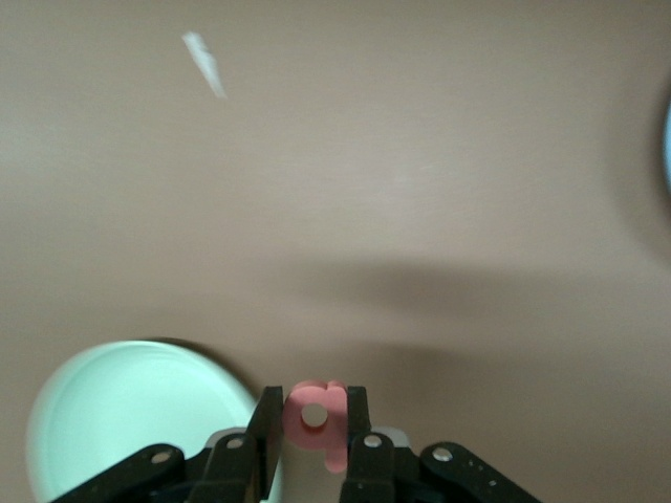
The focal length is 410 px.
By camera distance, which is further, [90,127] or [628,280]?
[90,127]

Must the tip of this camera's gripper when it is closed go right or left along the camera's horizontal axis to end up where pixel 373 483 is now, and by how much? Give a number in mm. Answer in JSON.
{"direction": "right", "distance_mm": 18}

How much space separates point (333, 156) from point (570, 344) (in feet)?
0.695

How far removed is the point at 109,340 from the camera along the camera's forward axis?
0.335 m

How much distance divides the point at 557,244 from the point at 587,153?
0.063 metres

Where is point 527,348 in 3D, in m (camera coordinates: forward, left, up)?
(0.284, -0.133, -0.065)

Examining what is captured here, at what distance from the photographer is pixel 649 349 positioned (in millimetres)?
272

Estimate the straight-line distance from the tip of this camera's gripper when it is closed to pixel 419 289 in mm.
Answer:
150

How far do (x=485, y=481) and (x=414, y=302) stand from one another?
198 mm

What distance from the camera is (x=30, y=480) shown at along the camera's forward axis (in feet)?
1.180

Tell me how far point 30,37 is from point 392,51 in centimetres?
28.6

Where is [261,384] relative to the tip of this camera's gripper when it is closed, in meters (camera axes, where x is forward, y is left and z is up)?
(0.153, 0.050, -0.038)

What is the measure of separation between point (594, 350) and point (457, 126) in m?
0.181

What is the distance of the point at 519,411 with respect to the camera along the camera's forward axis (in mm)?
289

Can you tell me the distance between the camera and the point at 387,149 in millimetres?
287

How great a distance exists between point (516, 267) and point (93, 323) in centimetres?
33.5

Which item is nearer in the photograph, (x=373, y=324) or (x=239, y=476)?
(x=239, y=476)

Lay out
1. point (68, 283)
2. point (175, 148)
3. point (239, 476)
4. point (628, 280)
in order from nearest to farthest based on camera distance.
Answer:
point (239, 476) → point (628, 280) → point (175, 148) → point (68, 283)

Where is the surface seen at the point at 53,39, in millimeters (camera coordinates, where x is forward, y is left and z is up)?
(318, 224, 171)

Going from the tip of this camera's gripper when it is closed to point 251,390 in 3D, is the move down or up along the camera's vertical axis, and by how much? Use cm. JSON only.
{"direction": "down", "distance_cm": 4.3}

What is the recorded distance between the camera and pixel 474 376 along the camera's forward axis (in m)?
0.292

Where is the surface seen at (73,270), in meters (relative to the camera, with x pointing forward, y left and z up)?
(0.334, 0.220, -0.012)

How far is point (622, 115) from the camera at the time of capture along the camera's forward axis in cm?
26.2

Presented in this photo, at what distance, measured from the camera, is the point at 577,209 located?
271mm

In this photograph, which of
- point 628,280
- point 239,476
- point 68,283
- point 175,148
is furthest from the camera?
point 68,283

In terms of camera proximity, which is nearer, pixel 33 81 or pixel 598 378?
pixel 598 378

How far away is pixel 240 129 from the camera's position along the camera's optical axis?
0.989 ft
